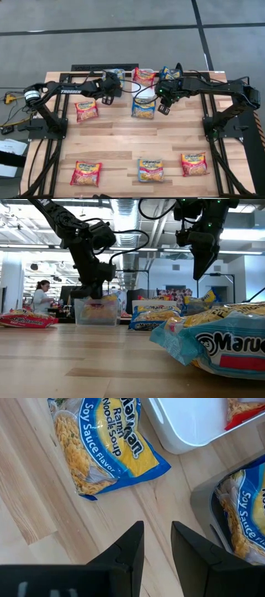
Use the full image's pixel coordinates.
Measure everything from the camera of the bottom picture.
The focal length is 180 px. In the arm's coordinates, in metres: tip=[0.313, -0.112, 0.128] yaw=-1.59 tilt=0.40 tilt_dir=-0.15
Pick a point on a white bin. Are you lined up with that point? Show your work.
White bin: at (194, 431)
Going straight down, the gripper lands at: (142, 515)
Error right in the image ≈ 0.070 m
Error up in the image ≈ 0.114 m
Image right, in the arm's axes = (cos(yaw), sin(yaw)) = (cos(-1.59), sin(-1.59)) = (-0.019, -1.000)
Image up, in the arm's axes = (-sin(yaw), cos(yaw)) = (1.000, -0.019)
Move = error right · image right + error up · image up = 0.070 · (-0.019, -1.000) + 0.114 · (1.000, -0.019) = (0.113, -0.072) m
Target = tip + move = (0.313, -0.112) + (0.113, -0.072) = (0.426, -0.184) m
Length of the move = √(0.113² + (-0.072)²) = 0.134 m
Lined up (within 0.02 m)? 0.134 ≥ 0.02, so no
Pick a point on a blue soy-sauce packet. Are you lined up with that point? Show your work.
Blue soy-sauce packet: at (100, 448)
Going straight down, the gripper lands at: (142, 515)
Error right in the image ≈ -0.049 m
Error up in the image ≈ 0.074 m
Image right, in the arm's axes = (cos(yaw), sin(yaw)) = (cos(-1.59), sin(-1.59)) = (-0.019, -1.000)
Image up, in the arm's axes = (-sin(yaw), cos(yaw)) = (1.000, -0.019)
Move = error right · image right + error up · image up = -0.049 · (-0.019, -1.000) + 0.074 · (1.000, -0.019) = (0.075, 0.048) m
Target = tip + move = (0.313, -0.112) + (0.075, 0.048) = (0.388, -0.064) m
Length of the move = √(0.075² + 0.048²) = 0.089 m
Lined up (within 0.02 m)? 0.089 ≥ 0.02, so no
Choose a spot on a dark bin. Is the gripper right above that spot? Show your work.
Dark bin: at (205, 509)
Going straight down, the gripper lands at: (142, 515)
Error right in the image ≈ 0.061 m
Error up in the image ≈ 0.010 m
Image right, in the arm's axes = (cos(yaw), sin(yaw)) = (cos(-1.59), sin(-1.59)) = (-0.019, -1.000)
Image up, in the arm's axes = (-sin(yaw), cos(yaw)) = (1.000, -0.019)
Move = error right · image right + error up · image up = 0.061 · (-0.019, -1.000) + 0.010 · (1.000, -0.019) = (0.009, -0.061) m
Target = tip + move = (0.313, -0.112) + (0.009, -0.061) = (0.322, -0.173) m
Length of the move = √(0.009² + (-0.061)²) = 0.062 m
Lined up (within 0.02 m)? 0.062 ≥ 0.02, so no
